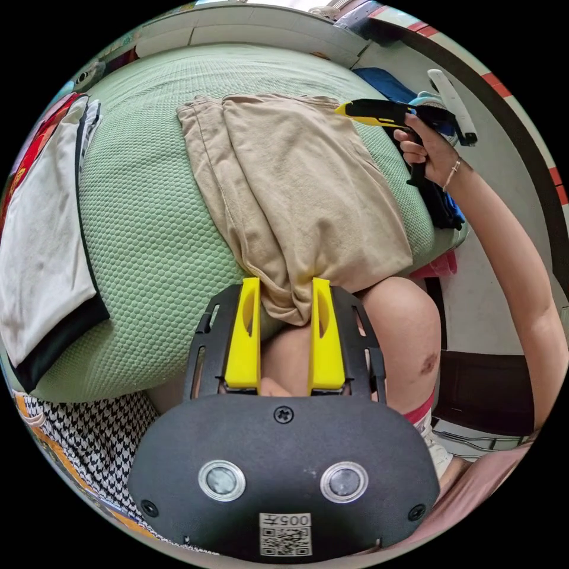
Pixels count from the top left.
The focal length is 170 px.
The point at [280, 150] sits 0.17 m from the camera.
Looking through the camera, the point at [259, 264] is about 0.17 m away.
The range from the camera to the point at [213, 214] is 0.16 m.
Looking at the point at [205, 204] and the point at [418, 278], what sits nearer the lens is the point at [205, 204].
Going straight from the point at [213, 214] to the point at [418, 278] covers 1.36 m.
